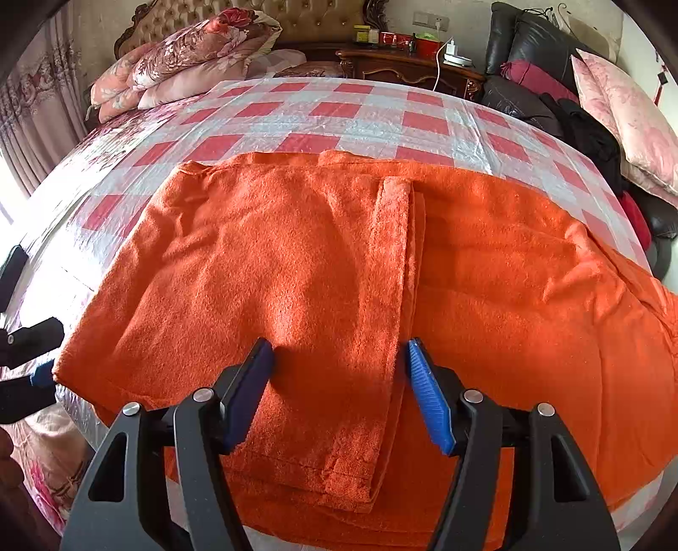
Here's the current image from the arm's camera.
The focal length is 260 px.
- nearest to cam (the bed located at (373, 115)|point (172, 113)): bed located at (373, 115)
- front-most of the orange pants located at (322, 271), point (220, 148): orange pants located at (322, 271)
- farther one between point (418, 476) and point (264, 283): point (264, 283)
